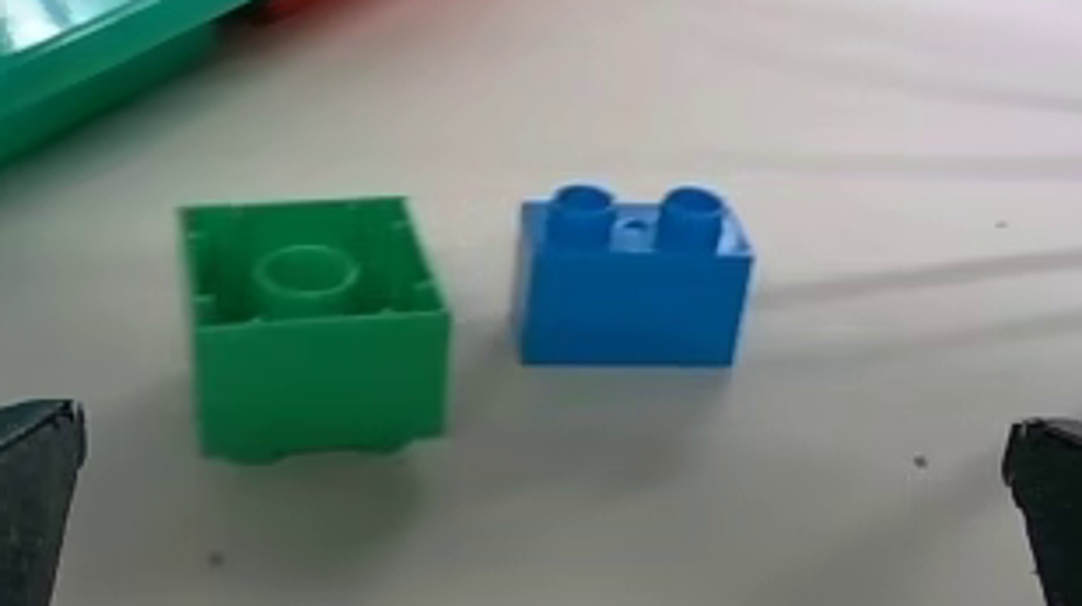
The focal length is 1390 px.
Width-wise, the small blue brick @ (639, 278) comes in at 1.3 in.
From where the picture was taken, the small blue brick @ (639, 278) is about 7.6 in away.
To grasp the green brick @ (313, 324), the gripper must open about 1.2 in.
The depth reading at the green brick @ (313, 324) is 6.5 in.
